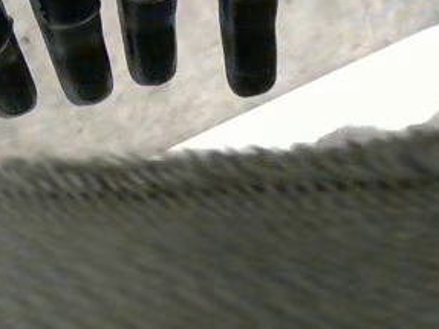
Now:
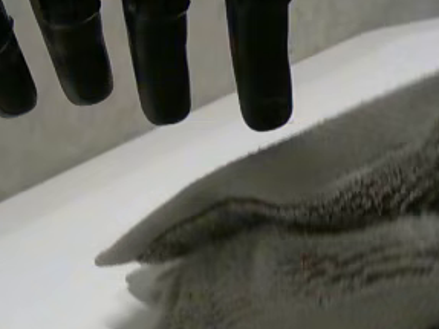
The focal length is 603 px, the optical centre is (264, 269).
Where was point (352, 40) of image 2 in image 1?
[425, 33]
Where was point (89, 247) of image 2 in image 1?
hidden
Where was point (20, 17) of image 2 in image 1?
hidden
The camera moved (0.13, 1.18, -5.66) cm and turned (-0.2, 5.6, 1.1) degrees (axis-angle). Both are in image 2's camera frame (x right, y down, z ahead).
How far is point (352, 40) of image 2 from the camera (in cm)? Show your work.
Same point in image 1: (425, 33)
Lens distortion: small
Corrected for the turn = (425, 33) rotated by (0.2, -5.6, -1.1) degrees = (359, 33)
Shift in x = 359 - 352 = 7 px, too small to triangulate
Depth: about 90.0 cm
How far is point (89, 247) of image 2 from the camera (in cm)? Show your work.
Same point in image 1: hidden, so can't triangulate
Depth: about 41.7 cm
